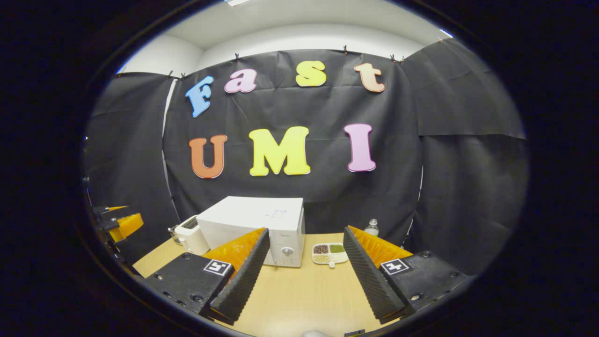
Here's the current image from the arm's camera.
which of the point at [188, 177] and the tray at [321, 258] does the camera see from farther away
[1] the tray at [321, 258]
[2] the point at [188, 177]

2

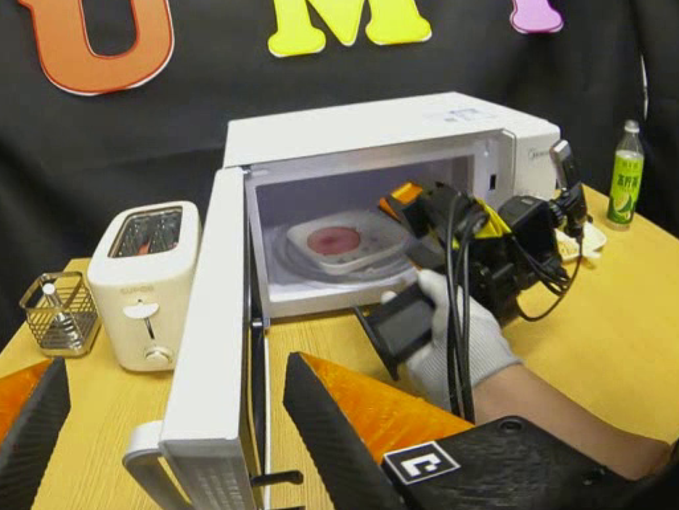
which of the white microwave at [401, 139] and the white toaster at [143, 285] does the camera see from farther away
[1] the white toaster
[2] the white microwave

2

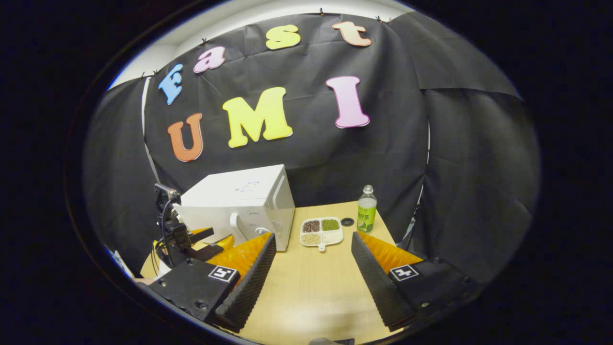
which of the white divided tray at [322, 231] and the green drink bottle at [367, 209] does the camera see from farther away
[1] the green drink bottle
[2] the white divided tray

2

